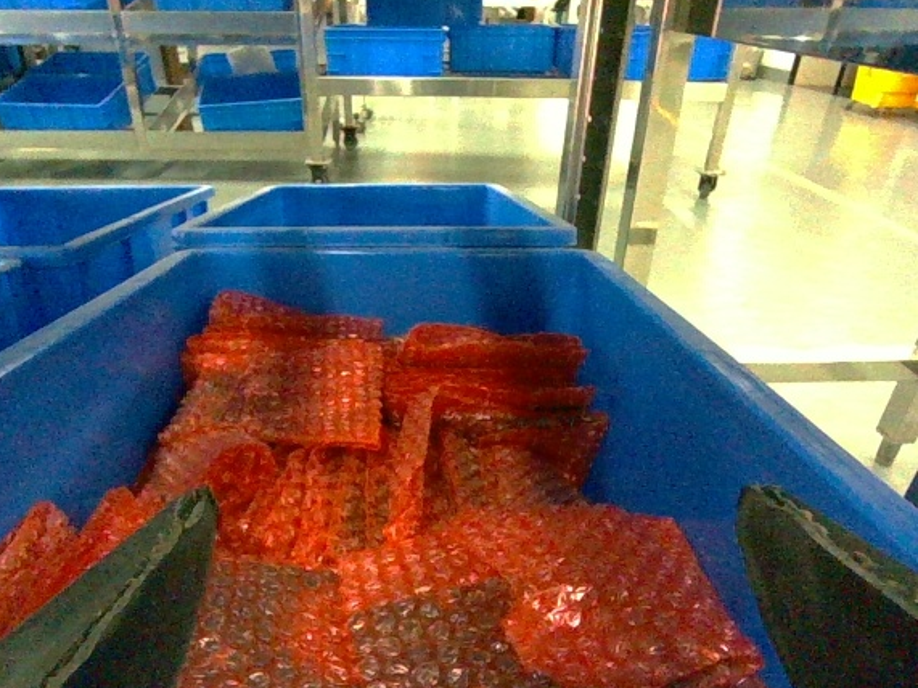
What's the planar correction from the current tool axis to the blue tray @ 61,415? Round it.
left 7 in / down 4 in

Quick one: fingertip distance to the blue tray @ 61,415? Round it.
~11 in

